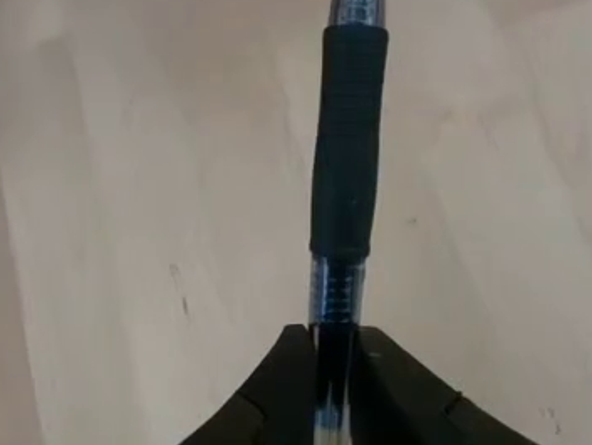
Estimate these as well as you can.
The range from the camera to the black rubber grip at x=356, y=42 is 92 mm.
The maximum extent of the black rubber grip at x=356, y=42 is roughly 40 mm.
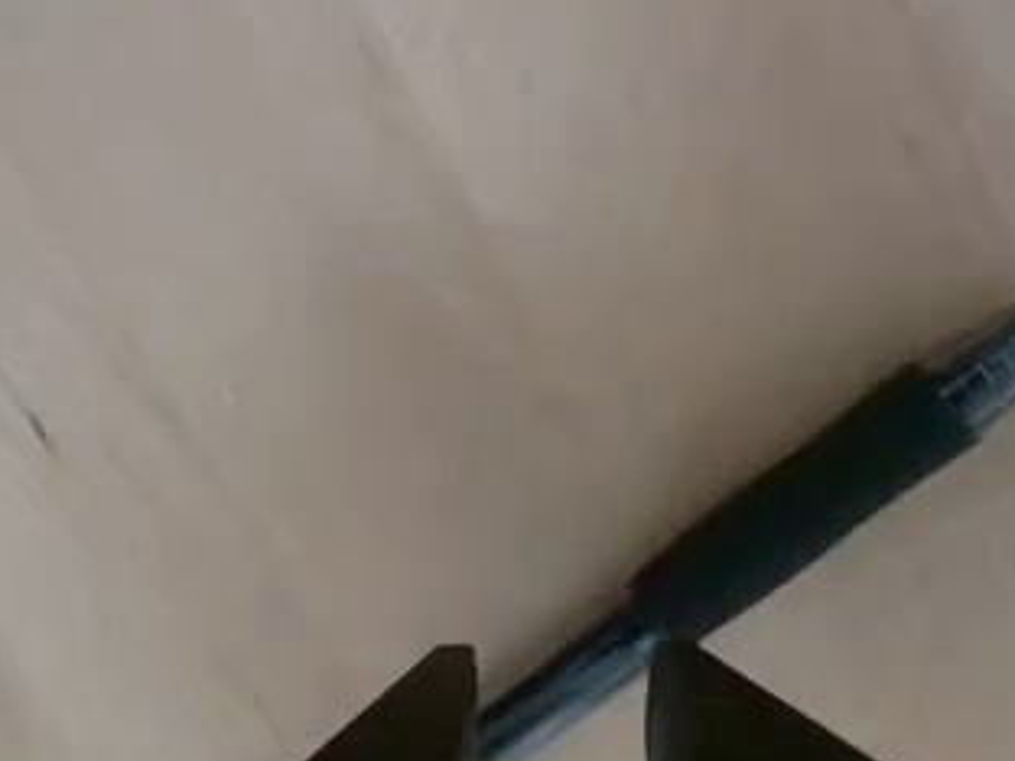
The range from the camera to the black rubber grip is 110 mm.
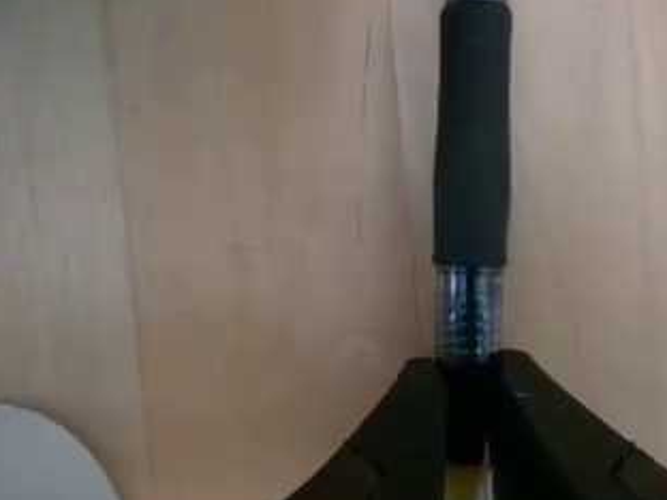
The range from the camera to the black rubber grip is 84 mm.
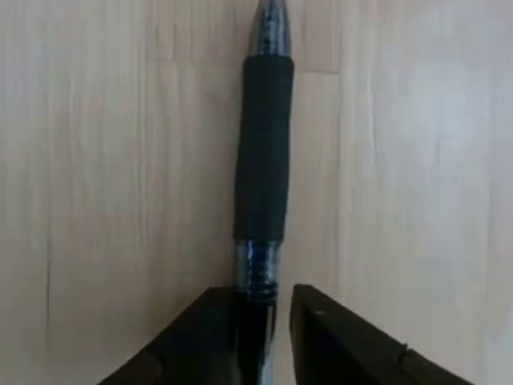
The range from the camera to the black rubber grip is 83 mm.
